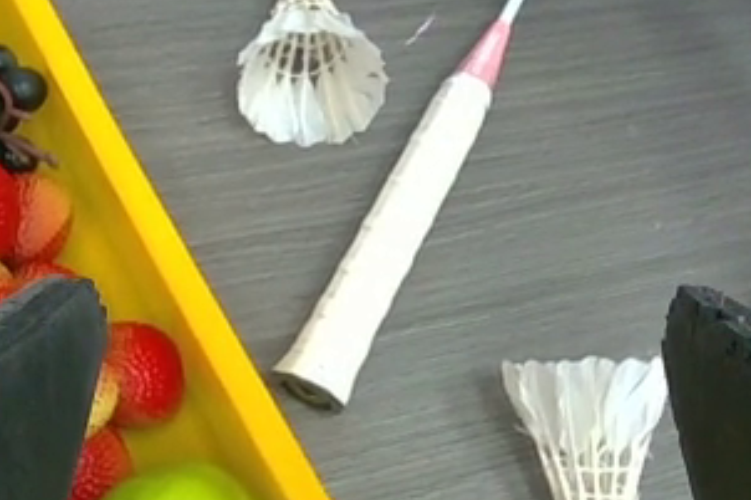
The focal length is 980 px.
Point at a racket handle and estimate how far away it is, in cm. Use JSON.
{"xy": [319, 366], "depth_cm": 35.9}
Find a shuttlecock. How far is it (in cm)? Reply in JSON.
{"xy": [590, 414], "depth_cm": 36.0}
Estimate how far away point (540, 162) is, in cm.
45.2
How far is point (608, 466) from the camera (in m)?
0.355
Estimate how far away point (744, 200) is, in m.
0.464
